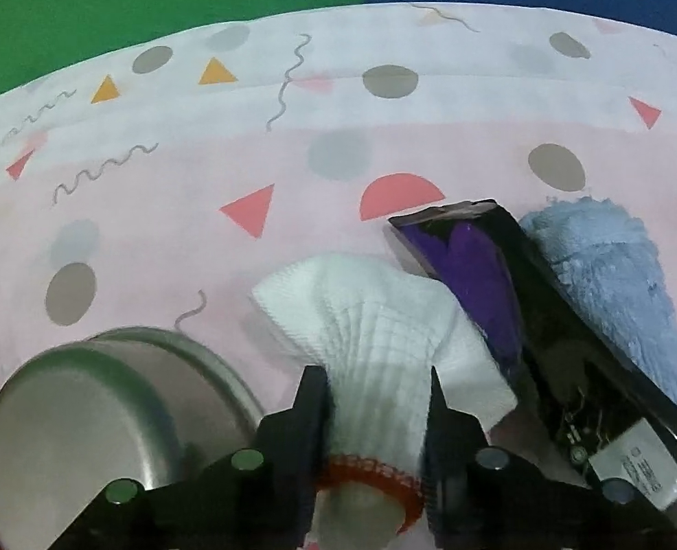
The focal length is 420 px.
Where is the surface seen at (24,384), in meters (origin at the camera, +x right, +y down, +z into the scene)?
(-0.107, 0.037, 0.110)

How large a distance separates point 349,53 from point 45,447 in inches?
9.91

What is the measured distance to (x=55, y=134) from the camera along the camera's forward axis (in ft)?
0.759

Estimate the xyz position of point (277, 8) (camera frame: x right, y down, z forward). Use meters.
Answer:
(-0.050, -0.200, 0.272)

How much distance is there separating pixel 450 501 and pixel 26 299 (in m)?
0.211

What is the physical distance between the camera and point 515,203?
0.178 meters

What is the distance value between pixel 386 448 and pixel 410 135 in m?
0.156

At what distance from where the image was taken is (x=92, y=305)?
17.0 cm

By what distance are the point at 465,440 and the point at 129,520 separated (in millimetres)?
69

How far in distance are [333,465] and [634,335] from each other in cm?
9.4

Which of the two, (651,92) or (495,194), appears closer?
(495,194)

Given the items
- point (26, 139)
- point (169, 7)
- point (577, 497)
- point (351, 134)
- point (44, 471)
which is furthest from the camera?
point (169, 7)

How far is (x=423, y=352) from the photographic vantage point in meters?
0.113

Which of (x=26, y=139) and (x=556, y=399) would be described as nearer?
(x=556, y=399)

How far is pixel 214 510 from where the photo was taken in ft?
0.212

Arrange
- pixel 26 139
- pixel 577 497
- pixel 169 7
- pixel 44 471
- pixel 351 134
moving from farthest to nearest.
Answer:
1. pixel 169 7
2. pixel 26 139
3. pixel 351 134
4. pixel 44 471
5. pixel 577 497

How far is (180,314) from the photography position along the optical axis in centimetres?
16.5

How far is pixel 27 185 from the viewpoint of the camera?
0.212 m

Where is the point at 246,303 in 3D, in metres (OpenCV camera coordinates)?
(-0.036, 0.011, 0.166)

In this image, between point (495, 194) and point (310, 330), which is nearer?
point (310, 330)

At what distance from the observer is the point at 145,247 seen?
0.182 metres

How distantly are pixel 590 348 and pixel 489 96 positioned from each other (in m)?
0.163

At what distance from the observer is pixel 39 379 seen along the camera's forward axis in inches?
4.37
